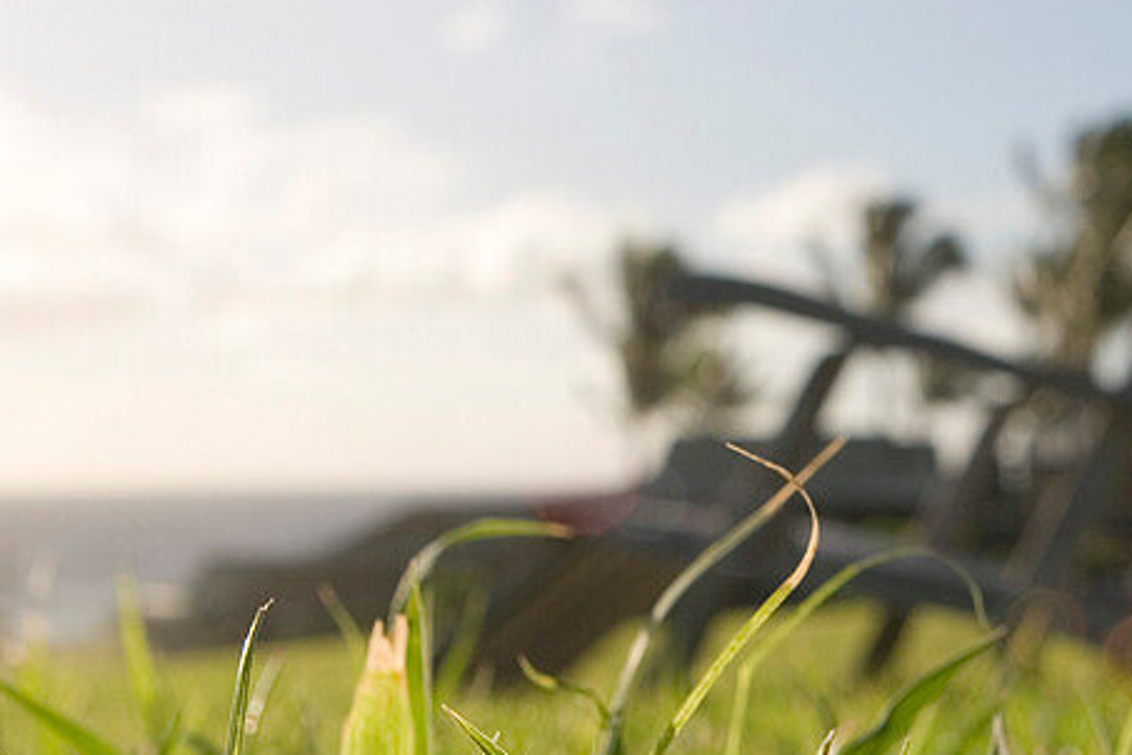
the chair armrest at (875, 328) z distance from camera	2.34 m
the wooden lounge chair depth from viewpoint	2.52 m
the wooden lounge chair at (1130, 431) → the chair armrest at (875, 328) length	0.36 m
